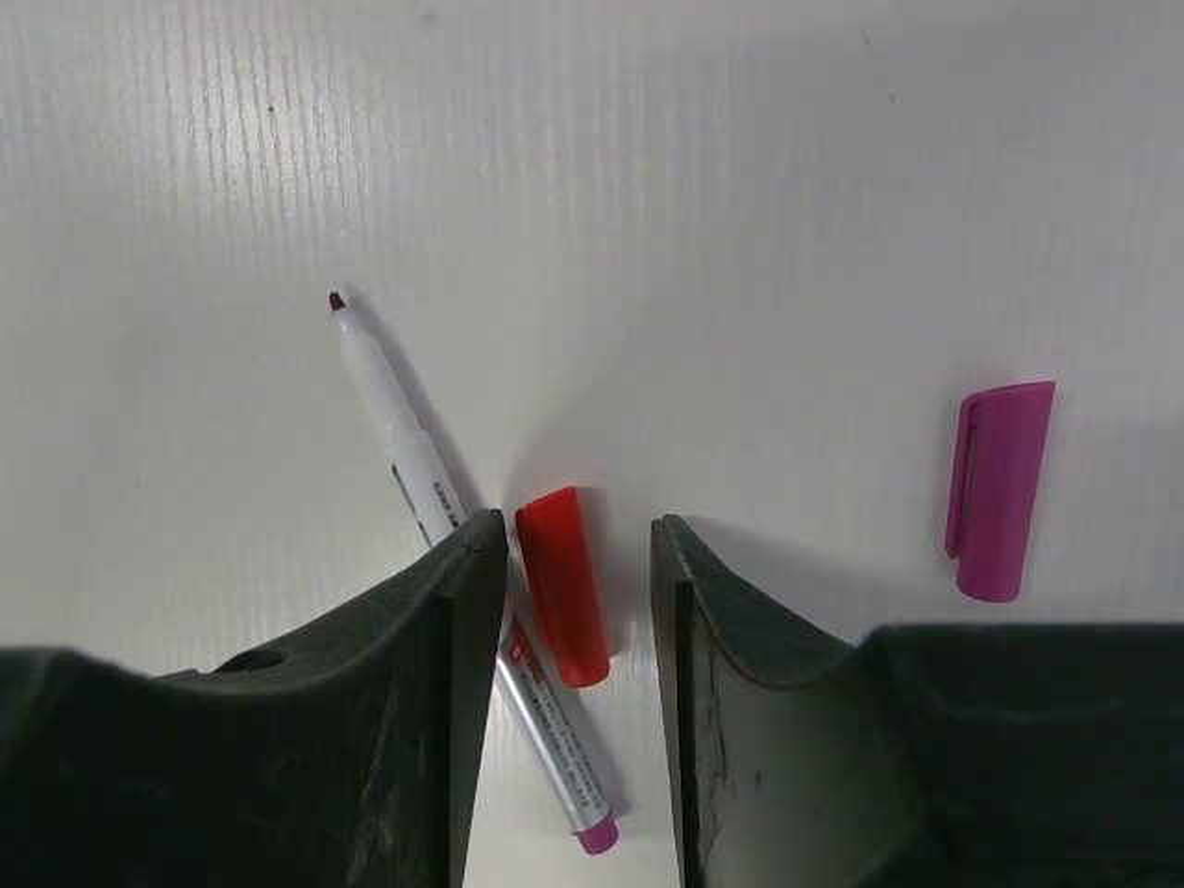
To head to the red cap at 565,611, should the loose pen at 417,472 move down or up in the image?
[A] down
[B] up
[A] down

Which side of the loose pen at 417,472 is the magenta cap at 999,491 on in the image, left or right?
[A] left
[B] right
[B] right

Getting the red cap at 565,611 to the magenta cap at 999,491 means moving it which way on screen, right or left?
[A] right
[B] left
[A] right

